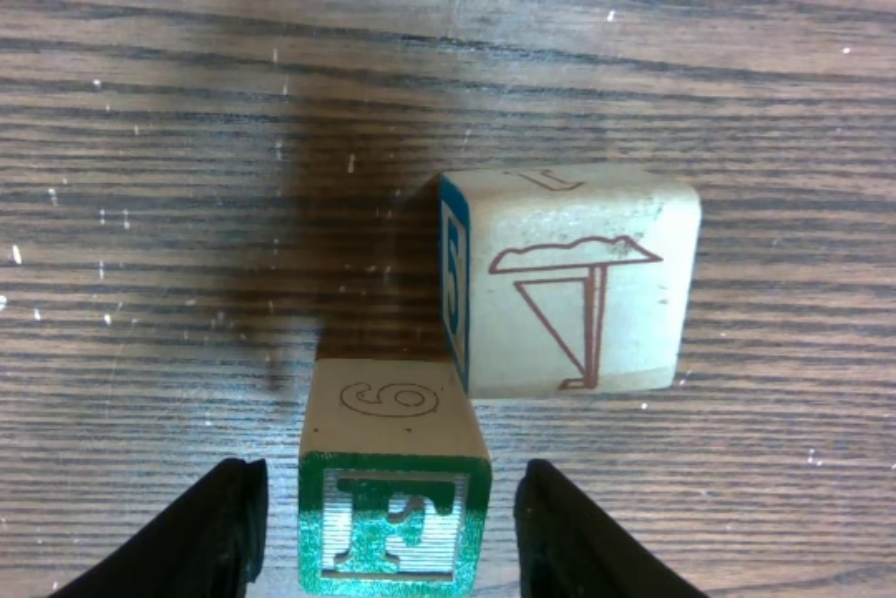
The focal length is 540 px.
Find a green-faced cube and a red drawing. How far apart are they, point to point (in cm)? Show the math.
Green-faced cube: pixel (395, 457), depth ≈ 8.2 cm
Red drawing: pixel (594, 254), depth ≈ 7.1 cm
Gap across the image ≈ 3.9 cm
Depth gap = 8.2 − 7.1 = 1.1 cm
Straight-line distance = √(gap across the image² + depth gap²) = √(3.9² + 1.1²) = 4.1 cm
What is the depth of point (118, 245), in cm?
10.0
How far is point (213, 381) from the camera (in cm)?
11.1
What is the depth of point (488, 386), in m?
0.078
